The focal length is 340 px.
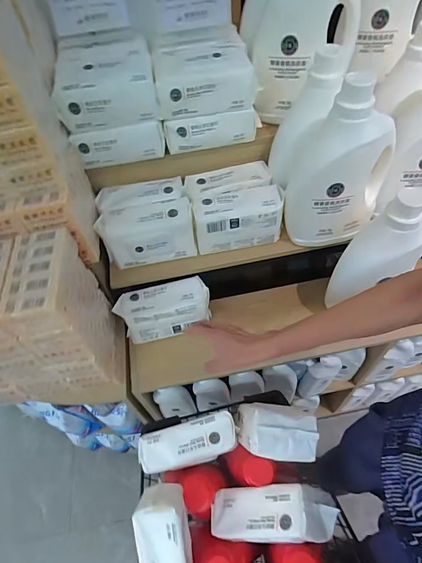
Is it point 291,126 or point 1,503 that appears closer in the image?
point 291,126

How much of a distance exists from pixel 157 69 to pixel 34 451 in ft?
4.625

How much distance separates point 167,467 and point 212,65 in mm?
751

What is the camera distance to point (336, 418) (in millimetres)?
1287

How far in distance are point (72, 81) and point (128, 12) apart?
8.07 inches

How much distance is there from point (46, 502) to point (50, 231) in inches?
46.18

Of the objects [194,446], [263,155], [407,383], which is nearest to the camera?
[194,446]

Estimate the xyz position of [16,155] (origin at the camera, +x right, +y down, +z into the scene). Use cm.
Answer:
(-29.6, -18.7, 53.5)

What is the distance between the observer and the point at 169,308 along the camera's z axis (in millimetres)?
738

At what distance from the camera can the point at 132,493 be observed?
121.6 cm

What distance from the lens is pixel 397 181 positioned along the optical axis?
71.0cm

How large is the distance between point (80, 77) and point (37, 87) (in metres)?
0.078

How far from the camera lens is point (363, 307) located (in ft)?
1.502

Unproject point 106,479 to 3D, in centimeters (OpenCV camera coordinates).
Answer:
(-40.5, 77.4, 126.2)

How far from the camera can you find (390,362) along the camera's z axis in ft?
2.968

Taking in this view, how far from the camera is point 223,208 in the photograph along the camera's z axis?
2.301ft

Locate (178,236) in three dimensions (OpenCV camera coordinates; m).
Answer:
(-0.066, -0.090, 0.717)

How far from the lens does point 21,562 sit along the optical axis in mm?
1127

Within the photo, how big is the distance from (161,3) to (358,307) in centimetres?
68.0

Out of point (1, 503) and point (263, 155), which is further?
point (1, 503)

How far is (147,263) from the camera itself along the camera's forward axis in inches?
30.05

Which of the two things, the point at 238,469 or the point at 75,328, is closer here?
the point at 75,328

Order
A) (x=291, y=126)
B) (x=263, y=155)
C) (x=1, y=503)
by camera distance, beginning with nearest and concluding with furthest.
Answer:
(x=291, y=126) < (x=263, y=155) < (x=1, y=503)
